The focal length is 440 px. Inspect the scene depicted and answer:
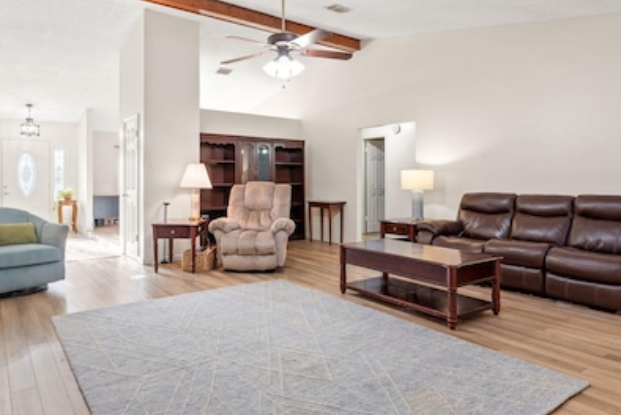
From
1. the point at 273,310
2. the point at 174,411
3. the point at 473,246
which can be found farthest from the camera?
the point at 473,246

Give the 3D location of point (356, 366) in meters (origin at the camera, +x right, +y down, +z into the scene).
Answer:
(0.26, 0.94, 2.71)

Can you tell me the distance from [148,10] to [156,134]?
1.56 meters

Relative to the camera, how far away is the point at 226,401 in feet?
7.30

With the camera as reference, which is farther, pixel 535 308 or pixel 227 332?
pixel 535 308

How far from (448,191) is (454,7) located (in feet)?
7.48

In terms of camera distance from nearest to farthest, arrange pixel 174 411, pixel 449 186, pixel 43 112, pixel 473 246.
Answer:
1. pixel 174 411
2. pixel 473 246
3. pixel 449 186
4. pixel 43 112

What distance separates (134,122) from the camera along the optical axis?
567 cm

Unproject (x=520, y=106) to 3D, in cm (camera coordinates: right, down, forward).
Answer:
(238, -117, 527)

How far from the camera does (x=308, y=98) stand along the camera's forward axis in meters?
8.01

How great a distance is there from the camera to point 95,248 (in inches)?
277

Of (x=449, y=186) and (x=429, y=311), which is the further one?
(x=449, y=186)

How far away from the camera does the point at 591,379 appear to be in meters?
2.72

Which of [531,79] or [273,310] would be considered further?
[531,79]

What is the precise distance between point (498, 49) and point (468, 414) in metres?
4.49

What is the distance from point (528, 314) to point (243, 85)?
19.6 ft

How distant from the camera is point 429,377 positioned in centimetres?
261

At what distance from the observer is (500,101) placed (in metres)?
5.42

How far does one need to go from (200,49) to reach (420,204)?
13.0 ft

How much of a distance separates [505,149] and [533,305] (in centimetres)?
198

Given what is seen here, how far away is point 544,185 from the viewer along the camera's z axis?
515 centimetres

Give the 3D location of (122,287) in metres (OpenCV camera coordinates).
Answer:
(-1.96, 0.83, 4.38)

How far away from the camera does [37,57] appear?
240 inches
